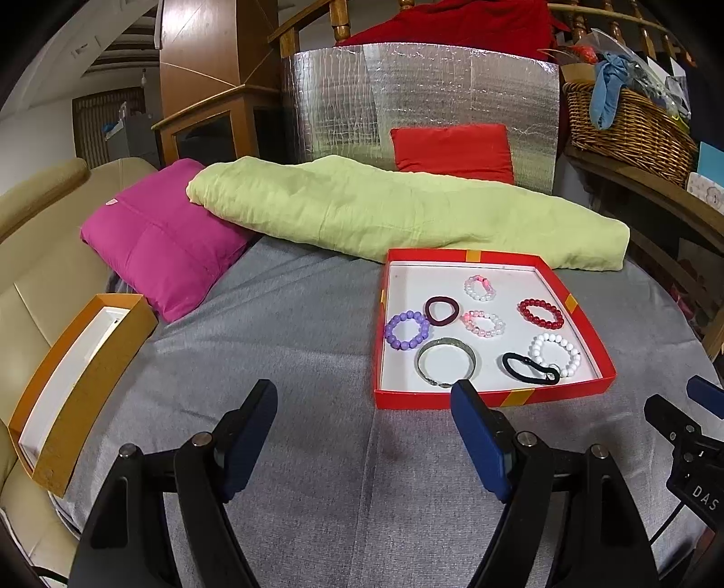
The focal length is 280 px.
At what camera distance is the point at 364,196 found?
464mm

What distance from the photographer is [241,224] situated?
45.0 cm

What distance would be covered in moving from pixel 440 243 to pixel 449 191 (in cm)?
13.3

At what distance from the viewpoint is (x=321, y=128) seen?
864 millimetres

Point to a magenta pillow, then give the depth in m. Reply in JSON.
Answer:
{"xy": [158, 244], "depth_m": 0.390}

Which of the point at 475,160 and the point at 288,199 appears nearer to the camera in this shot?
the point at 288,199

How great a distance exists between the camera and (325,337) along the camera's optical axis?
1.083 ft

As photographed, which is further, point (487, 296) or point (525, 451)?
point (487, 296)

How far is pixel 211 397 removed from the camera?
264mm

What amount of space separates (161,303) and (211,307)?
10.0cm

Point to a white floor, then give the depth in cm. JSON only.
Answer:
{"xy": [507, 295], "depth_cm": 35.9}

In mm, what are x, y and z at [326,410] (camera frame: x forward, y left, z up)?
(250, 33, -96)

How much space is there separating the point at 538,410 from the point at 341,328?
244mm

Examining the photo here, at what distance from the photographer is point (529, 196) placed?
0.469 metres

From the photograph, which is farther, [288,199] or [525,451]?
[288,199]

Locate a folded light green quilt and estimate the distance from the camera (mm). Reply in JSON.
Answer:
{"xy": [398, 212], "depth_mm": 432}

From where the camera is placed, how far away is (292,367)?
11.61 inches

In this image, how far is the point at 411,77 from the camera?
692mm

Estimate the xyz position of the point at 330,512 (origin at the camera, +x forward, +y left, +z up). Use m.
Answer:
(0.172, 0.024, -0.155)

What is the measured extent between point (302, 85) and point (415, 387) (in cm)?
105.2
